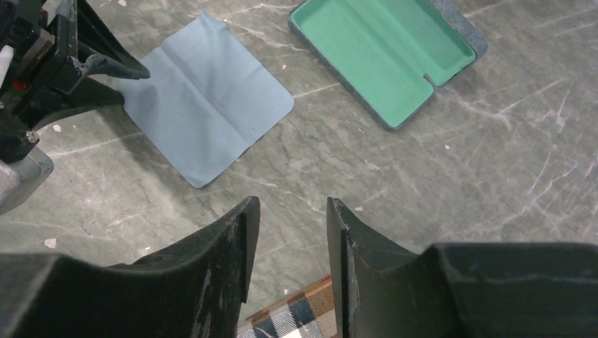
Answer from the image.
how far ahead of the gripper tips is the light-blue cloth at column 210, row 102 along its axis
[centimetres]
16.4 centimeters

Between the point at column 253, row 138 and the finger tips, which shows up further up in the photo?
the point at column 253, row 138

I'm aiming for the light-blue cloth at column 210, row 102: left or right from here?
left

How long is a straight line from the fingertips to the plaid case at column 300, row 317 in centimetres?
14.9 centimeters

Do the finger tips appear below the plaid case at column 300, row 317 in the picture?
no

